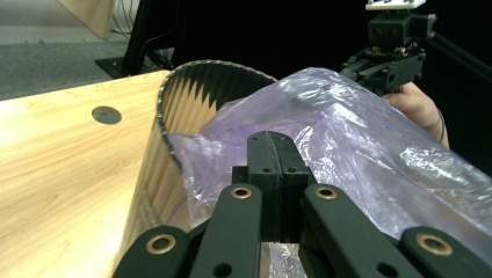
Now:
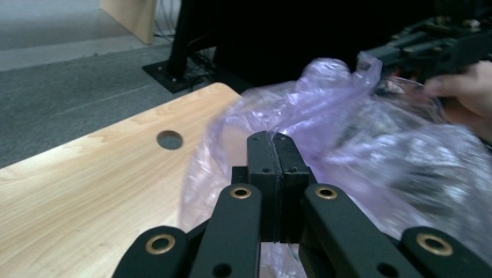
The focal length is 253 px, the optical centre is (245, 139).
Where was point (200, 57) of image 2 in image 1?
[159, 57]
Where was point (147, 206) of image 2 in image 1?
[72, 173]
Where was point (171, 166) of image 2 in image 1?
[104, 138]
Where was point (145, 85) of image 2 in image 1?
[97, 78]
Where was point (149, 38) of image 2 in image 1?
[105, 33]
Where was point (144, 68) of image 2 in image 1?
[97, 62]
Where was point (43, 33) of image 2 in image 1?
out of view
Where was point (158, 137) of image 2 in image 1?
[94, 111]
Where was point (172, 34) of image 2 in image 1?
[130, 31]
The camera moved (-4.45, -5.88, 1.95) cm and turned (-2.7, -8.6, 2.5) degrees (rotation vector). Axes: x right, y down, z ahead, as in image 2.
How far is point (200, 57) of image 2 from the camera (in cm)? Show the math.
Same point in image 1: (159, 57)
Lens distortion: small
Without the rotation = (159, 57) rotated by (2.7, 8.6, -2.5) degrees = (195, 50)
Shift in y = 50 - 57 = -7 px, too small to triangulate
Estimated depth ≈ 170.9 cm
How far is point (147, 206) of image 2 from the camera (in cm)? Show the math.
Same point in image 1: (72, 173)
Lens distortion: small
Without the rotation = (72, 173) rotated by (2.7, 8.6, -2.5) degrees = (125, 165)
Shift in y = 165 - 206 = -41 px
Pixels from centre = 165 - 139 = 26 px
Depth = (focal length × move down - pixels from centre × move ahead) / shift = (253 × (-5.88) - 26 × 1.95) / (-41) = (-1487.64 - 50.7) / (-41) = -1538.34 / (-41) = 37.5 cm
